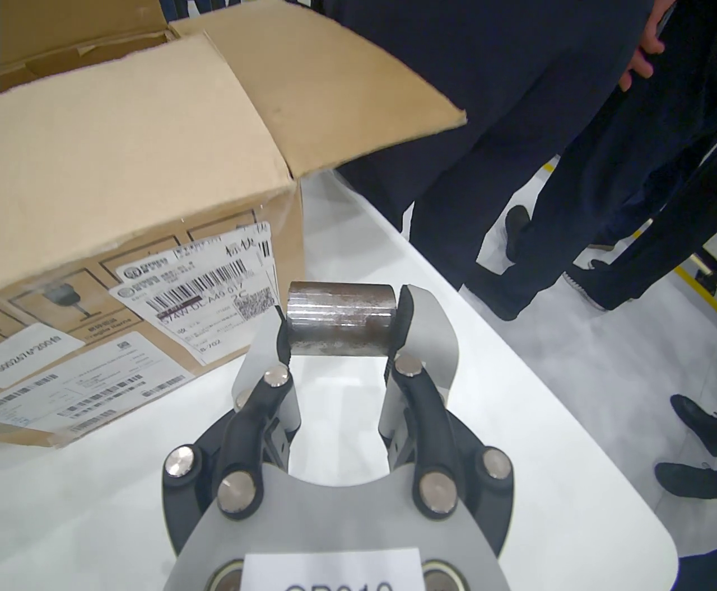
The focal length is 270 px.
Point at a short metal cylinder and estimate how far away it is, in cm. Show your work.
Position in the image: (332, 319)
Opposite edges: (286, 317), (392, 321)
Size in pixels = √((392 - 286)² + (321 - 317)²) = 106 px
Real size ≈ 4.5 cm
Distance = focal length × real size / size in pixels = 270 × 4.5 / 106 = 11.5 cm
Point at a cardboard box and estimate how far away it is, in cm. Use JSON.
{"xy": [150, 196], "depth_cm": 10.9}
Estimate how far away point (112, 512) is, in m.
0.17
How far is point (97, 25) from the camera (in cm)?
21.7
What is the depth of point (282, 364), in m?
0.09
